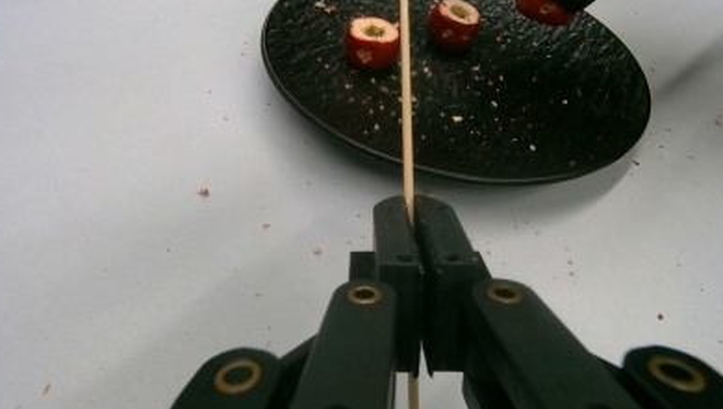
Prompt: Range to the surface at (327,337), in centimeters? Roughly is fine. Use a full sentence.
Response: From the lens, the surface at (327,337) is about 6 cm away.

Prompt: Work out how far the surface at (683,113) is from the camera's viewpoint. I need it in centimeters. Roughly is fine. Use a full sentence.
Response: The camera sees the surface at (683,113) at a depth of 24 cm.

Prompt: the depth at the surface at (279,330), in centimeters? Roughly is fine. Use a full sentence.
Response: The camera sees the surface at (279,330) at a depth of 14 cm.

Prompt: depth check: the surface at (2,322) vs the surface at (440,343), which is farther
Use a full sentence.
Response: In terms of distance to the camera, between the surface at (2,322) and the surface at (440,343) the larger belongs to the surface at (2,322).

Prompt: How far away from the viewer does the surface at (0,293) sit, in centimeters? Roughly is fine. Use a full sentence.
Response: Along the camera's viewing axis, the surface at (0,293) is 14 cm out.

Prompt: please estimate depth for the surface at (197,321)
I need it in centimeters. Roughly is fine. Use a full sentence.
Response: The distance between the lens and the surface at (197,321) is 14 cm.

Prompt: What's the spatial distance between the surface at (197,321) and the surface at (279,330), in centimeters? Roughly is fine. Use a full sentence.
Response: The actual distance between the surface at (197,321) and the surface at (279,330) is close to 3 cm.

